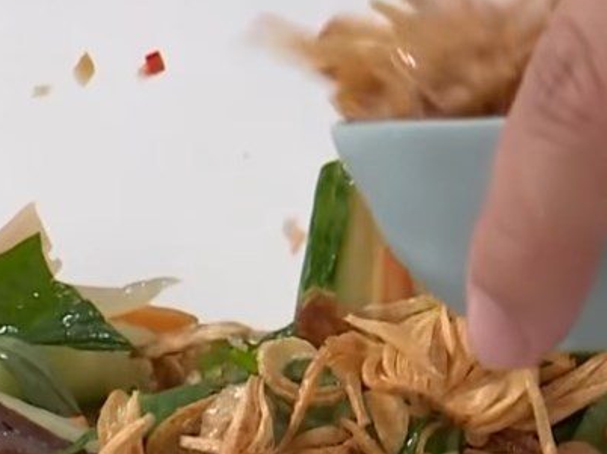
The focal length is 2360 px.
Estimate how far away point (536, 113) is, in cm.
27.3
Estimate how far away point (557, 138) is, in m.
0.273
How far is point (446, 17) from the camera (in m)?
0.320
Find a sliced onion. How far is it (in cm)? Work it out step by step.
Pixel: (126, 296)
Opposite edges: (86, 300), (177, 282)
Apparent size = √((177 − 86)² + (300 − 282)²) = 93 px
Real size ≈ 1.9 cm
Depth = focal length × real size ÷ apparent size = 2360 × 1.9 ÷ 93 = 48.2 cm
